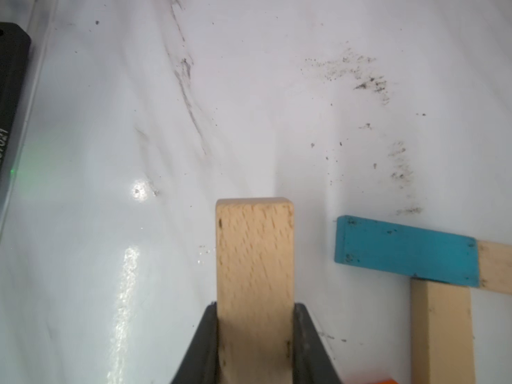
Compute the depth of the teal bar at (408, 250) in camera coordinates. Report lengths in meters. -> approximately 0.149 meters
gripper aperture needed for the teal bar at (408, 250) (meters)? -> approximately 0.029 meters
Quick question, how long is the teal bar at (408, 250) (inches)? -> approximately 3.6 inches
